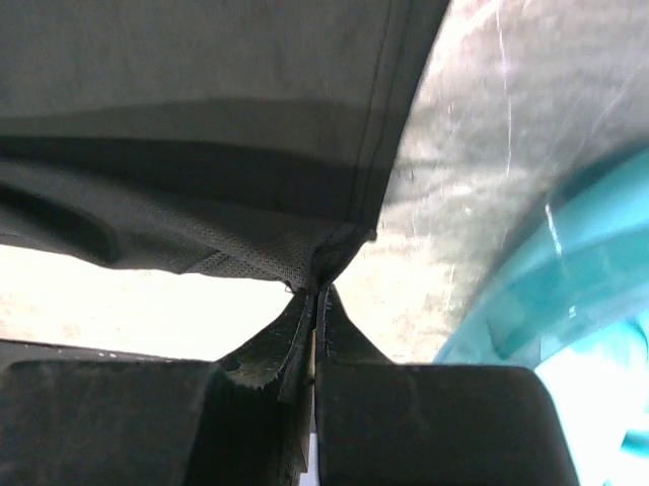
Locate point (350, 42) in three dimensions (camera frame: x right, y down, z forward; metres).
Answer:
(0.006, -0.071, 0.141)

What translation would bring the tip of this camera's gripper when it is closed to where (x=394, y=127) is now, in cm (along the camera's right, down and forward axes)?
(3.1, -6.5, 1.3)

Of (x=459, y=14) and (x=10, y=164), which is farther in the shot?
(x=10, y=164)

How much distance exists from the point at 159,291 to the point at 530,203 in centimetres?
23.1

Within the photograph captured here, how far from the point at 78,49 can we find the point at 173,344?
0.761 feet

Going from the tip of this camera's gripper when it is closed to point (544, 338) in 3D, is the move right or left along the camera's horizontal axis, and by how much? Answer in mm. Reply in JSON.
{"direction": "right", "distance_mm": 70}

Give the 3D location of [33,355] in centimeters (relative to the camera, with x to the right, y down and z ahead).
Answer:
(-27.8, 10.7, 36.6)

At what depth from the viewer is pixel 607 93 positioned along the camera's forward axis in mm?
143

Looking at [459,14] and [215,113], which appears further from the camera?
[215,113]

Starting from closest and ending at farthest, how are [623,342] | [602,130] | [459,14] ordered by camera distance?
[459,14] → [602,130] → [623,342]

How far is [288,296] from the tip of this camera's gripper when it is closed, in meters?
0.108

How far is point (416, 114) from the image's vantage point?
159mm

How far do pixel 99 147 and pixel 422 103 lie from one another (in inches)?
5.74

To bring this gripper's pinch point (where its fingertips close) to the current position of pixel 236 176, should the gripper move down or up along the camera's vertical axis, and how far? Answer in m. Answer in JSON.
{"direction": "up", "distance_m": 0.049}

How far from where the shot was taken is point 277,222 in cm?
19.4

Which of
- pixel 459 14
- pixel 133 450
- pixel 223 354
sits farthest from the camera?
pixel 223 354

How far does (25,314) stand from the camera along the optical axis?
0.318 metres

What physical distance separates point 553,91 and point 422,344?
0.595 feet

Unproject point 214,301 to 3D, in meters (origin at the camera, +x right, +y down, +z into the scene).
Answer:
(-0.080, 0.040, 0.269)

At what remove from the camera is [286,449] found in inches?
2.56

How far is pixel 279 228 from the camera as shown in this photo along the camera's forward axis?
193 millimetres

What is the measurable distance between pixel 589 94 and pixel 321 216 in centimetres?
11.9

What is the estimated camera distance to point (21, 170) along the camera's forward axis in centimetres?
19.5

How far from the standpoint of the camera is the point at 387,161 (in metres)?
0.174

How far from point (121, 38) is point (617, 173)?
7.66 inches

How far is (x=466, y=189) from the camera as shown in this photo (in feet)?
0.592

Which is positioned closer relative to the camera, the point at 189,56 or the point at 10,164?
the point at 189,56
